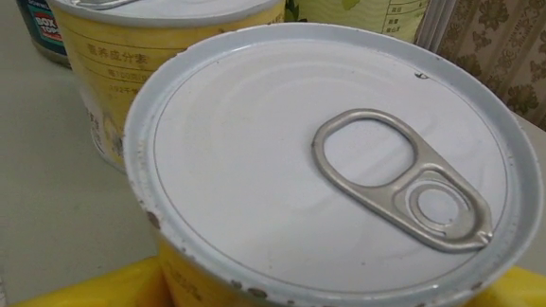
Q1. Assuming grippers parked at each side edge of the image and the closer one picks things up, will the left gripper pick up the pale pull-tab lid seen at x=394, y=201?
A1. no

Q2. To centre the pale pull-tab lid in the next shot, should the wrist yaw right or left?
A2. right

